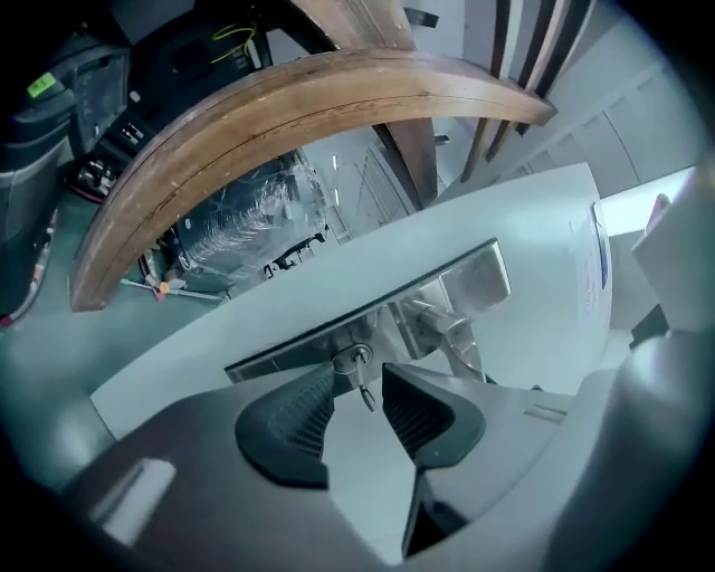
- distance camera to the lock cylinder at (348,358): 137 mm.
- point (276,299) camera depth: 137 mm.
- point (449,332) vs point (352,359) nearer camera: Point (449,332).
